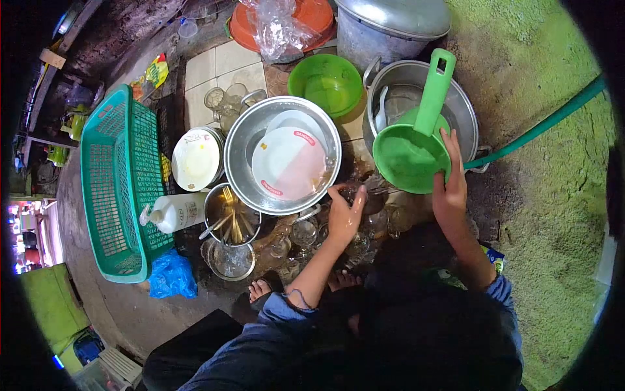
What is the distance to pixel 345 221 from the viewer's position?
1.361 feet

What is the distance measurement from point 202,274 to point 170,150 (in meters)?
0.471

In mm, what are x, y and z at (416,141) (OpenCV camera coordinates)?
(215, -108, 386)

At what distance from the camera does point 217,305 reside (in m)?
0.564

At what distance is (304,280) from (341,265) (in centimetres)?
26.6

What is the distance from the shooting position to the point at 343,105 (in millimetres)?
625

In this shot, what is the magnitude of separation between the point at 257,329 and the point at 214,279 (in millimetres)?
463

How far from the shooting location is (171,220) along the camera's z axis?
41.9cm

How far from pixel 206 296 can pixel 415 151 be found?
789mm

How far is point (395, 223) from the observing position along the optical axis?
580 millimetres

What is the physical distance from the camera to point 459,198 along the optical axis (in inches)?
9.90

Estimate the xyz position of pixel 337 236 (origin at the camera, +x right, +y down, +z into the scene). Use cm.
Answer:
(4.1, 9.2, 40.1)

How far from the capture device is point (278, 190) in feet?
1.726

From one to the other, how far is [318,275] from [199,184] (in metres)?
0.462

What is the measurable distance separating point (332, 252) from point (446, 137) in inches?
11.60

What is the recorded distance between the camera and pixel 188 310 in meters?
0.567

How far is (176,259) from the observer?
0.543 m

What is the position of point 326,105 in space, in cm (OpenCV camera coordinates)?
(3.1, -29.1, 63.8)
